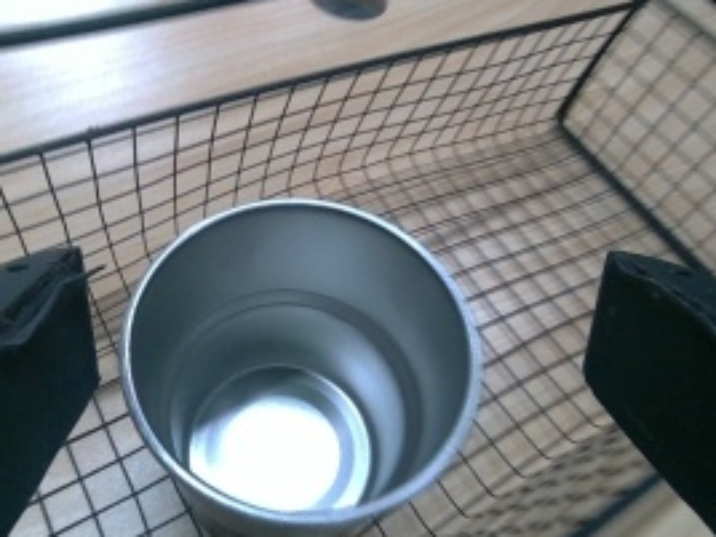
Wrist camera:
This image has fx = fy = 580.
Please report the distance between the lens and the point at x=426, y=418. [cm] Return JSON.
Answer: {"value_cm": 14.9}
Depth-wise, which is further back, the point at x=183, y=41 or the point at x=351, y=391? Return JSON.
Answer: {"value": "point at x=183, y=41"}
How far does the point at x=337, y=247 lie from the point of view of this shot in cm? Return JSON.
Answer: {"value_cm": 15.7}
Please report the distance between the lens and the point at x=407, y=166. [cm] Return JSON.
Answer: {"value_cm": 28.2}
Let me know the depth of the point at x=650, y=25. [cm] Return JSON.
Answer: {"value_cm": 39.9}
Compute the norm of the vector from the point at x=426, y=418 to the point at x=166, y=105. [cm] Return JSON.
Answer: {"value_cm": 20.4}
